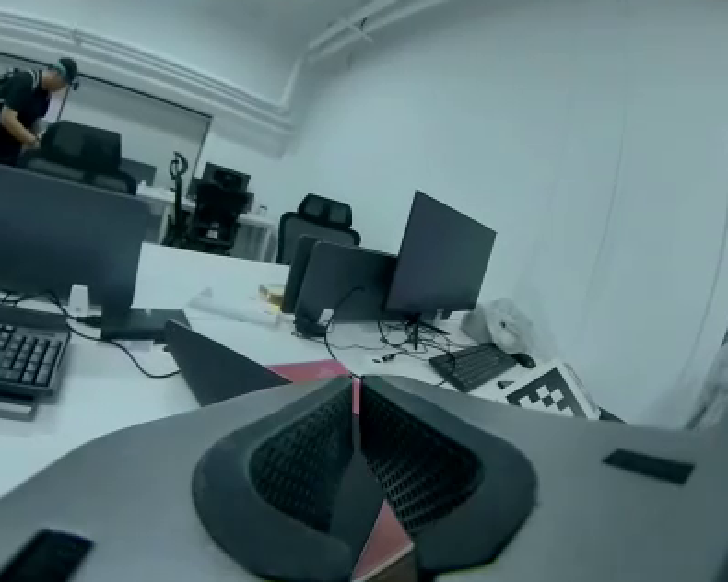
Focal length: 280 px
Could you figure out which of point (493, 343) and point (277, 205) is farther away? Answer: point (277, 205)
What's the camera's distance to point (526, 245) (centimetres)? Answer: 126 cm
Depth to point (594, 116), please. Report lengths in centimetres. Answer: 96 cm
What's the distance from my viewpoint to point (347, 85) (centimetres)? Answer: 245 cm
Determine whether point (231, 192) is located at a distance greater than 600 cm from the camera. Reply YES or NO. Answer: NO
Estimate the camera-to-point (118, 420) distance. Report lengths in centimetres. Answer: 30 cm
